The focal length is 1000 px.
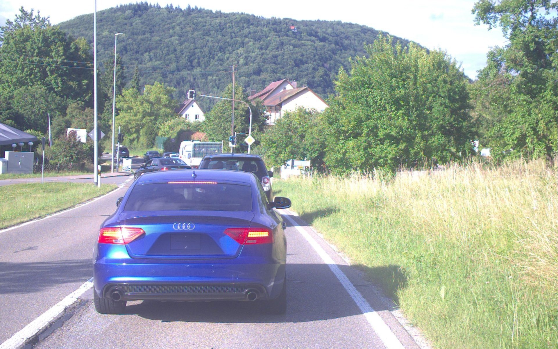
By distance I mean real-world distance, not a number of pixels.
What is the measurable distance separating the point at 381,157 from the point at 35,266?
2911 cm

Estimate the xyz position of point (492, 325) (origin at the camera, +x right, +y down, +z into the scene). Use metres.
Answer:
(1.84, 1.31, 8.52)

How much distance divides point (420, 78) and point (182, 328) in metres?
33.5

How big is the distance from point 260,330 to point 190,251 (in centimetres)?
93

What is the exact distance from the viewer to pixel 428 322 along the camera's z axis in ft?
29.0

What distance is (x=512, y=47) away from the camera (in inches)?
1428

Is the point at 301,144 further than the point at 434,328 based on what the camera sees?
Yes

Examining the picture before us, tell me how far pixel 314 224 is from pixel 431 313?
13663 mm

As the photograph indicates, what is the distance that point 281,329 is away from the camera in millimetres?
8847

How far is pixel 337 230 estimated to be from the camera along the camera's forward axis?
64.6 feet

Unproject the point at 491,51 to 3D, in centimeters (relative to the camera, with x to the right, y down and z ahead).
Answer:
(788, -437, 3667)

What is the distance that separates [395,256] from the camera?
46.0 ft

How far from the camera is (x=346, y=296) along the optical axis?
11145 mm

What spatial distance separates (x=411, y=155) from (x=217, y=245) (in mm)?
36287

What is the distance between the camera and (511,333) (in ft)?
25.8

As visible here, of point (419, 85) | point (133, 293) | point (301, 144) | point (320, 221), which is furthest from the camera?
point (301, 144)

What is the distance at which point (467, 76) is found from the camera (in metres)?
55.4

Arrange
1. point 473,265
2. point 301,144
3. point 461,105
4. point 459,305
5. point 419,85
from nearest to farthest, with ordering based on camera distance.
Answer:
point 459,305, point 473,265, point 419,85, point 461,105, point 301,144

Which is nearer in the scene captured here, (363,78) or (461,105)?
(363,78)

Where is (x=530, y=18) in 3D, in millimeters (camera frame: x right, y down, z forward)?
(9306, -5580, 36626)

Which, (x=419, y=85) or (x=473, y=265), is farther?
(x=419, y=85)

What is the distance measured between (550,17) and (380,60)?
25.5 ft

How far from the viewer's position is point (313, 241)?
18.2 metres
